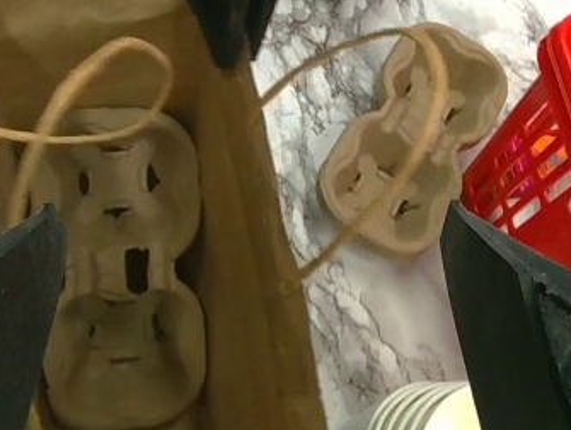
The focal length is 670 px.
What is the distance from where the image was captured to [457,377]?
554 mm

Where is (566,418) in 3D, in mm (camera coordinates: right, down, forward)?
(36, 26, 90)

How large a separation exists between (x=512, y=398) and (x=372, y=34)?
1.779 feet

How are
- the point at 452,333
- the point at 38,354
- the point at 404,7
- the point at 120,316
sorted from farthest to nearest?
1. the point at 404,7
2. the point at 452,333
3. the point at 120,316
4. the point at 38,354

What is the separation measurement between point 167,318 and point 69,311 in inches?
2.57

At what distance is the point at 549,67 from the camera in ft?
1.240

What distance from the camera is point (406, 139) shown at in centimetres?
54.1

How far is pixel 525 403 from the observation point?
0.342 feet

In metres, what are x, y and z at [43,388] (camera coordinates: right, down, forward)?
(-0.160, 0.113, 0.454)

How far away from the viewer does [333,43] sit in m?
0.625

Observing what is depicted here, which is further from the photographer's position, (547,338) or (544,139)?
(544,139)

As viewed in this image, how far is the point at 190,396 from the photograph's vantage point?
1.541ft

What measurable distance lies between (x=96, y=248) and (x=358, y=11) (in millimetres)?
359

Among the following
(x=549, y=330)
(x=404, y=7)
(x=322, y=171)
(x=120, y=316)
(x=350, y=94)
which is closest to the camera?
(x=549, y=330)

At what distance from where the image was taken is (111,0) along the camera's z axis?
0.322m

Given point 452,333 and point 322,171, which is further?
point 452,333

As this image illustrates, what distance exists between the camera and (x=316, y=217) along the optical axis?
56.8 cm

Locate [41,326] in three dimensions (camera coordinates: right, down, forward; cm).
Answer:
(-4.9, 2.2, 13.7)

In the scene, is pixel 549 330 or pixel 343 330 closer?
pixel 549 330

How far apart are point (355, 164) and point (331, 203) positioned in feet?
0.189

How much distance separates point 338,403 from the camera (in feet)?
1.727

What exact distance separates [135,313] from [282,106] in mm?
228

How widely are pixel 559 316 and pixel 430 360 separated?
18.86 inches
